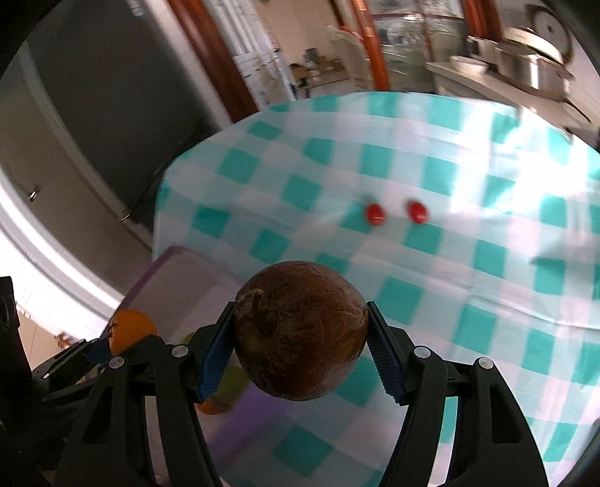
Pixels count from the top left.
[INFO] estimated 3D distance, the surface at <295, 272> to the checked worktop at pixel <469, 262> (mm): 291
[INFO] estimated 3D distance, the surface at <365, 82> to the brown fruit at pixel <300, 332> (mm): 2359
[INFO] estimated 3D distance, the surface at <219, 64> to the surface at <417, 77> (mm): 1097
